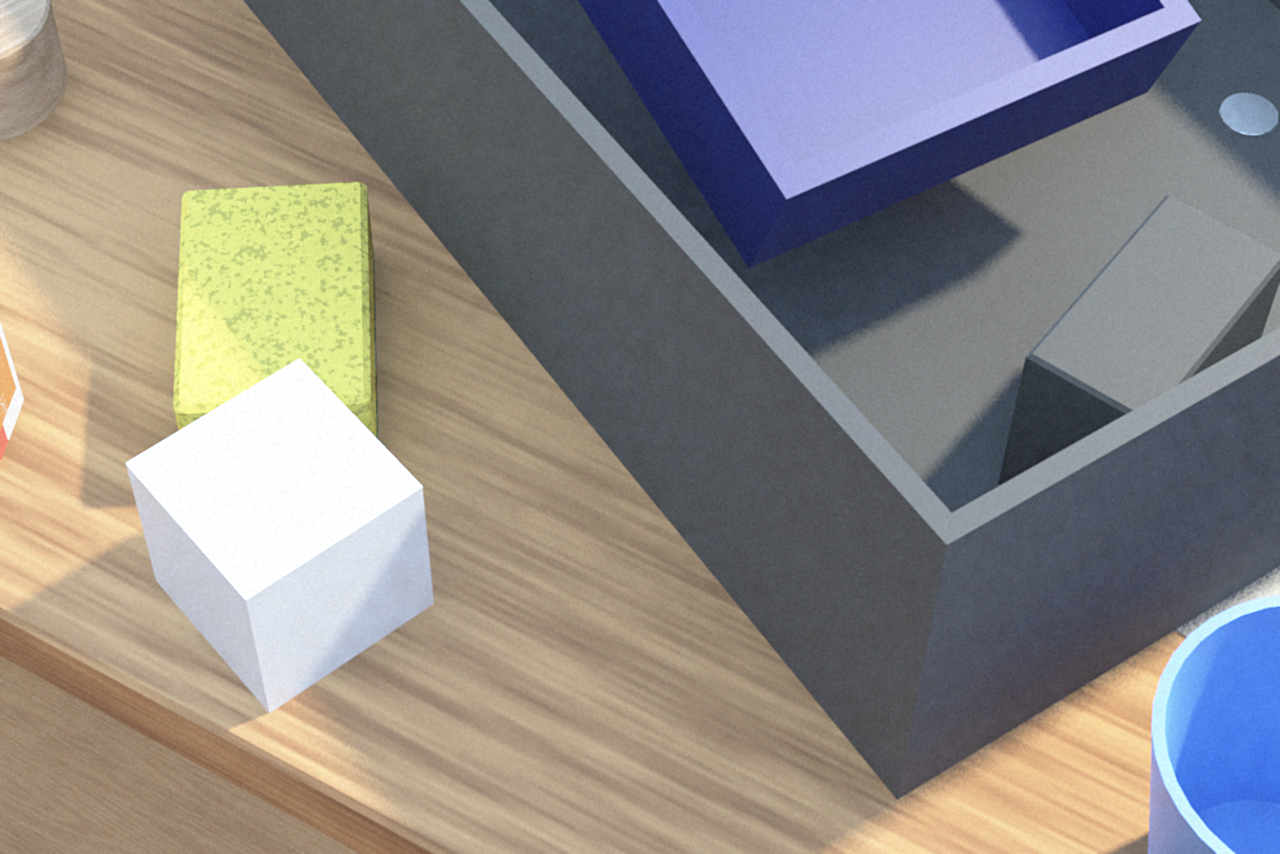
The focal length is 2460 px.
Operator: What depth would a depth sensor at the camera report for the sponge near (275, 294)? Report lengths in inches. Answer in JSON.
Robot: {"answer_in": 28.4}
Operator: What depth would a depth sensor at the camera report for the spot at pixel (908, 351)? Report lengths in inches. Answer in JSON.
Robot: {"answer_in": 29.5}
Operator: What depth would a depth sensor at the camera report for the spot at pixel (764, 550)? Report lengths in inches. Answer in JSON.
Robot: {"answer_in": 26.0}
